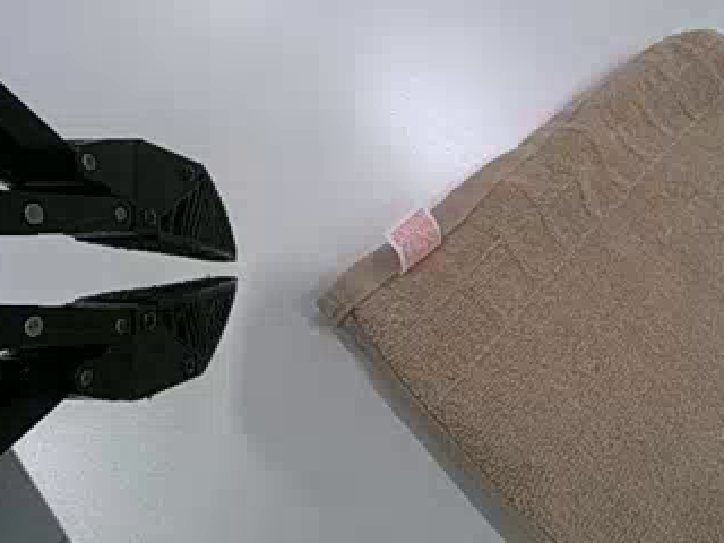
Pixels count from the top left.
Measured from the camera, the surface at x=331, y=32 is 31.0 centimetres away.
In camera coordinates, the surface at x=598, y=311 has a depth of 23.7 centimetres.
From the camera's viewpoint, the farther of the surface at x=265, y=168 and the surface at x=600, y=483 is the surface at x=265, y=168.
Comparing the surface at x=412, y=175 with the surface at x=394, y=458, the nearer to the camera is the surface at x=394, y=458.
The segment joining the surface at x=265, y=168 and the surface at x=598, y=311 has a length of 18.6 centimetres.
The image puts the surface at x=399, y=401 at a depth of 21.3 centimetres.
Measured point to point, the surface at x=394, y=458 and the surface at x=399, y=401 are 2.3 centimetres apart.
